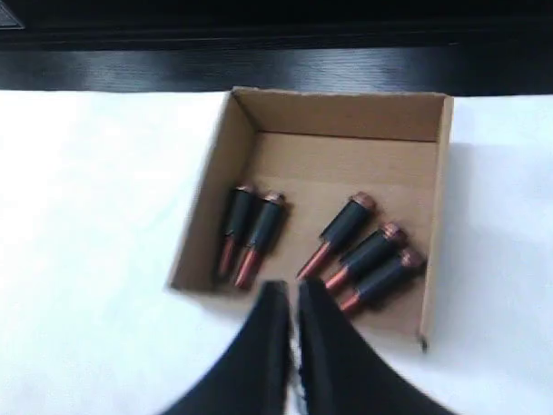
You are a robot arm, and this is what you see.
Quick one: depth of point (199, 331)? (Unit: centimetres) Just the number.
30.1
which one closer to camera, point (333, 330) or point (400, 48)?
point (333, 330)
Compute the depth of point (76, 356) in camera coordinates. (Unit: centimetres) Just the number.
31.4
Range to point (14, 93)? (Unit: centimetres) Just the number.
46.1
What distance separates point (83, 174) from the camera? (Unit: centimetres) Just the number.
38.9
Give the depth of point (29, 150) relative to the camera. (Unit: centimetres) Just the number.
41.8
